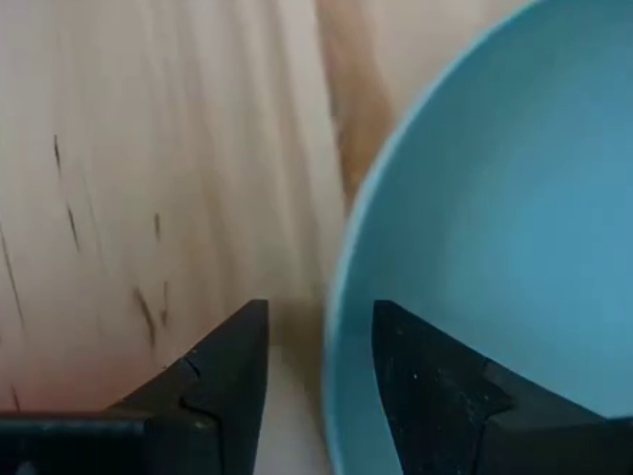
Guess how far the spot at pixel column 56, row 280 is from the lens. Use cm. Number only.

10.0

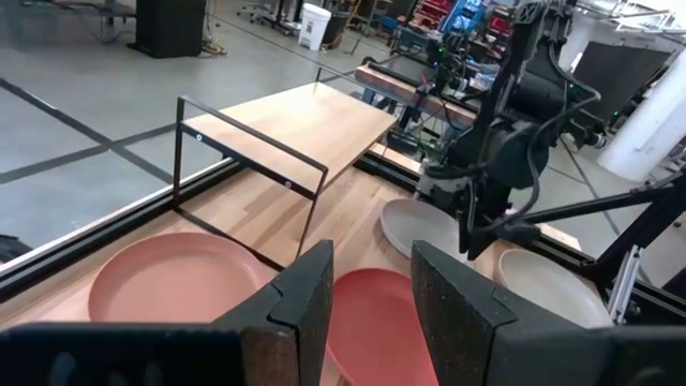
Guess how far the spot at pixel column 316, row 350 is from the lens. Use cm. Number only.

7.6

